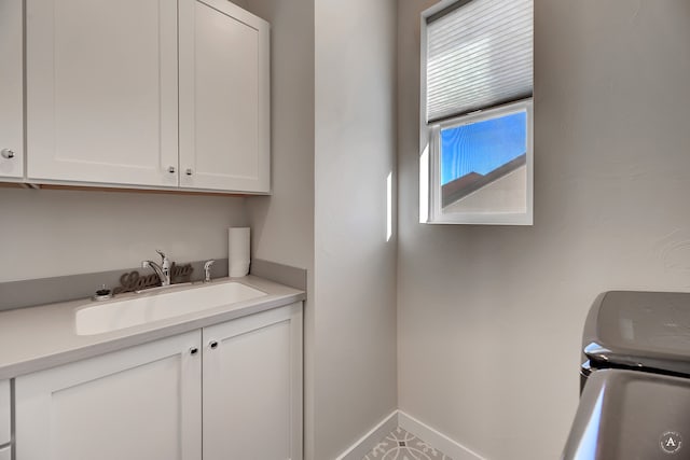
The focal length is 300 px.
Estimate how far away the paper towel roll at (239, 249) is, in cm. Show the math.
Edges: (239, 227), (239, 277)
True size ~ 28.2 cm
Apparent size = 277 - 227 = 50 px
Distance from the camera = focal length * true size / apparent size = 300 * 28.2 / 50 = 169.2 cm
